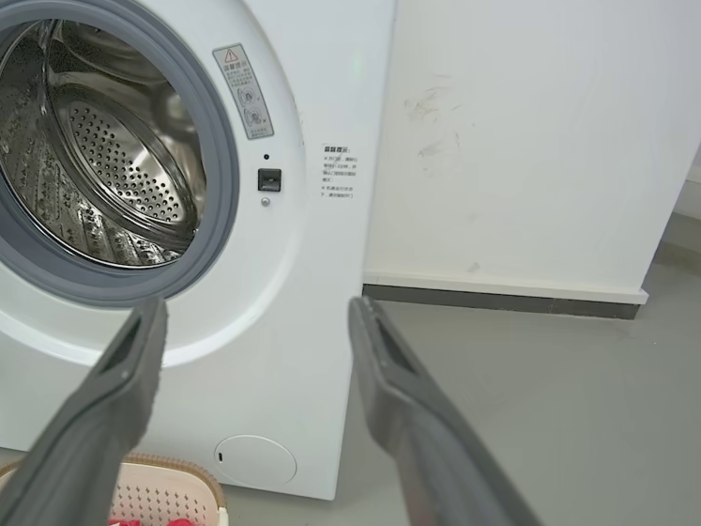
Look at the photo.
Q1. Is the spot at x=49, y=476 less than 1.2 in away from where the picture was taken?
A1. No

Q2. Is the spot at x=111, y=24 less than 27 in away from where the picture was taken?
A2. Yes

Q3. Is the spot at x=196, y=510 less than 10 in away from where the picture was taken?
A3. No

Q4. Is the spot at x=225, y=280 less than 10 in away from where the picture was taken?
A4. No

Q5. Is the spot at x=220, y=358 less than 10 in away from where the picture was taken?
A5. No

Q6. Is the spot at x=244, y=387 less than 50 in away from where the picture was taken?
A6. Yes

